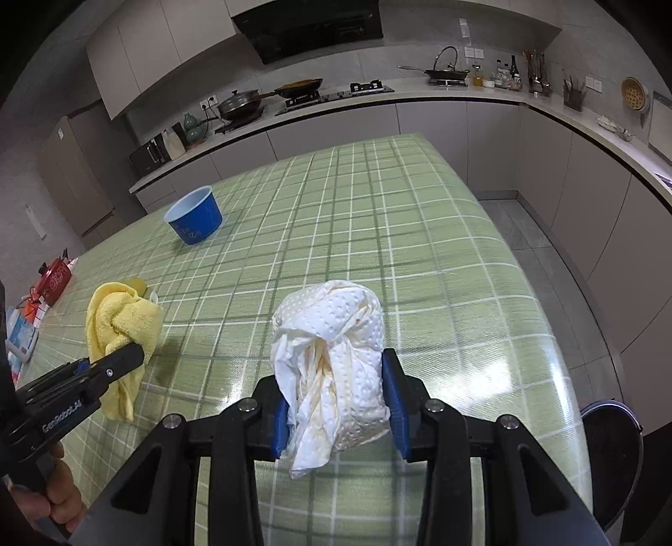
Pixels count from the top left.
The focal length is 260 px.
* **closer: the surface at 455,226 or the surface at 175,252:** the surface at 455,226
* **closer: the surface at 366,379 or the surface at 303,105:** the surface at 366,379
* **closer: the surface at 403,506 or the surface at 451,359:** the surface at 403,506
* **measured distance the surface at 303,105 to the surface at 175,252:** 144.1cm
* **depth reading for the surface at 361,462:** 11.8cm
